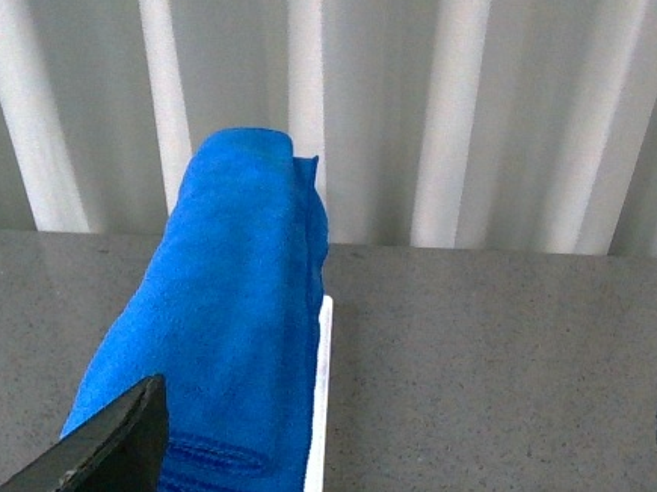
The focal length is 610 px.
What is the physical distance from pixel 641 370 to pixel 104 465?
55.2 cm

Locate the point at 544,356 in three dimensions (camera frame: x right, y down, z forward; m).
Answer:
(0.198, 0.102, 0.540)

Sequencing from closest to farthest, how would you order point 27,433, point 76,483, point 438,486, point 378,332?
point 76,483
point 438,486
point 27,433
point 378,332

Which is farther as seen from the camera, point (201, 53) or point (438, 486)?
point (201, 53)

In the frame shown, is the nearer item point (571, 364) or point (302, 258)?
point (302, 258)

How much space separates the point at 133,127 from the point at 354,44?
0.26 m

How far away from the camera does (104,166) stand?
2.308ft

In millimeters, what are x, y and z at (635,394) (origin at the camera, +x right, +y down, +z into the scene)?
(263, 127, 498)

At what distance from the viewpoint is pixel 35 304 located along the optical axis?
59.5 centimetres

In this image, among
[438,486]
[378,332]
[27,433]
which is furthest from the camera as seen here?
[378,332]

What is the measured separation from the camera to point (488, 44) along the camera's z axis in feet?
1.91

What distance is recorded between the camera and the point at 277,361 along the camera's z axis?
32.0cm

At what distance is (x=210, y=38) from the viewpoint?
0.61 m

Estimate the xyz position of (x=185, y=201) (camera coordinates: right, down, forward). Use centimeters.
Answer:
(-10.5, -3.2, 44.9)

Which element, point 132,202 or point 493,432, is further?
point 132,202

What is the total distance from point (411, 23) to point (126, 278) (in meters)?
0.39

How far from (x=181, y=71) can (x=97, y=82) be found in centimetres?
11.3

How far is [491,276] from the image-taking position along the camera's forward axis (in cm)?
66.2

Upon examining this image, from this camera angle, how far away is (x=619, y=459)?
0.44 m

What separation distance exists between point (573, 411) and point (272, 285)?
284mm

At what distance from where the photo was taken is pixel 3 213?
75.5 centimetres

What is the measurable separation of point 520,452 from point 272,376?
23.3 cm

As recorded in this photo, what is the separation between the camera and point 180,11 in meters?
0.58
